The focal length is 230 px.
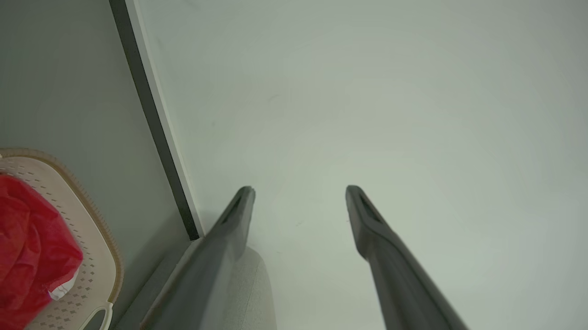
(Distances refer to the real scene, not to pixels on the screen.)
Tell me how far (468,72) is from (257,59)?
49.2cm

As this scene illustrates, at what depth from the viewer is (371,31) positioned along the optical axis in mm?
482

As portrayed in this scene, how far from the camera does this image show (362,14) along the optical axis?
1.534 ft

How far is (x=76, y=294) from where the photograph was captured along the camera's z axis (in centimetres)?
36.0

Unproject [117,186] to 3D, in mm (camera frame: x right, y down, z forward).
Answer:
(-442, 29, 548)

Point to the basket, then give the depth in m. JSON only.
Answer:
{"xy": [94, 238], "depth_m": 0.361}

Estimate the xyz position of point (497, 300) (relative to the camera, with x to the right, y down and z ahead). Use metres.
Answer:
(0.839, 0.523, 0.878)

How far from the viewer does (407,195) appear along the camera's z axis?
0.69m

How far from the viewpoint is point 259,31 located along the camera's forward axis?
0.50m

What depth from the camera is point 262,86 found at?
563mm

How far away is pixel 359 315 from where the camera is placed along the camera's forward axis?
3.437ft

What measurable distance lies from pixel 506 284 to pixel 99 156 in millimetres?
1390

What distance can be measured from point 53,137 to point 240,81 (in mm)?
395

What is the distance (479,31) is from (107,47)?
2.729 ft

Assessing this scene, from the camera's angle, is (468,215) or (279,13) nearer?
(279,13)

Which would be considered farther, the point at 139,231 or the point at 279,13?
the point at 139,231

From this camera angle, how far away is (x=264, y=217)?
78.7cm

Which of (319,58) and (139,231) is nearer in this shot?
(319,58)
